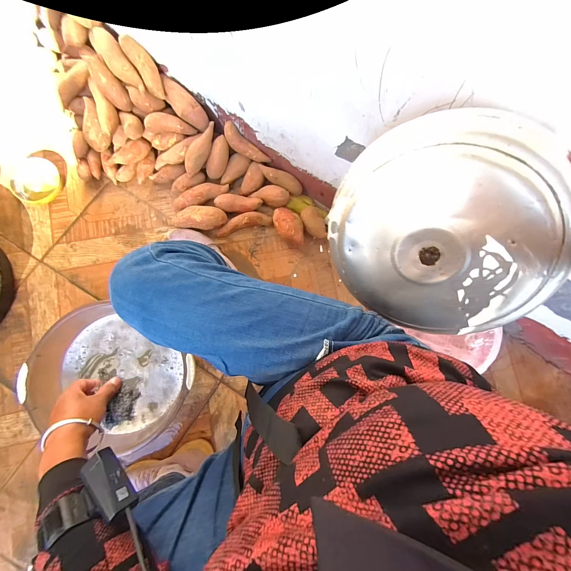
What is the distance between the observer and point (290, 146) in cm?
70.8

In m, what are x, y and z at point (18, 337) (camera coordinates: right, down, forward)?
(-0.717, 0.139, 0.741)

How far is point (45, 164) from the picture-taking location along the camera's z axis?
0.818 metres

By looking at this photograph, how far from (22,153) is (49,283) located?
40.6 cm

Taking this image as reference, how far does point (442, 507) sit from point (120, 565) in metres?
0.327

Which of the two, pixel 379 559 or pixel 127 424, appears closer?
pixel 379 559

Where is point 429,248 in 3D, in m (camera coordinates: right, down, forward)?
(0.205, -0.052, 0.391)

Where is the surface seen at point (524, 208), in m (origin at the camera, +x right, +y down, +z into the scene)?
(0.280, -0.091, 0.323)

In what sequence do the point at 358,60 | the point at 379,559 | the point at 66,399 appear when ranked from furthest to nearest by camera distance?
the point at 358,60
the point at 66,399
the point at 379,559

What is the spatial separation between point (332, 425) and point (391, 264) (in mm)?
287

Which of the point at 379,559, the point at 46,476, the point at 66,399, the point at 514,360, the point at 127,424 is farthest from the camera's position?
the point at 514,360

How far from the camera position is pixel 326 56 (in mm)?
495

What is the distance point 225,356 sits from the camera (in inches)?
14.42

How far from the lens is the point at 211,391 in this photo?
75.9cm

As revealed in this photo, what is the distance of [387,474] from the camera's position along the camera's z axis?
0.152 meters

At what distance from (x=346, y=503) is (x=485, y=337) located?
650 mm

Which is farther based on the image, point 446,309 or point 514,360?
point 514,360

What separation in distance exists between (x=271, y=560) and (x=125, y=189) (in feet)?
3.065

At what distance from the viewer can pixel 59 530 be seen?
0.285 metres

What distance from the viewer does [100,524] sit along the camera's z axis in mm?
289

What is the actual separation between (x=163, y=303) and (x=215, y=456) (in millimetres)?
282

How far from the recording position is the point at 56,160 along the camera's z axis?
0.814 m

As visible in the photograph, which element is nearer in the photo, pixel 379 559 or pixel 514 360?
pixel 379 559
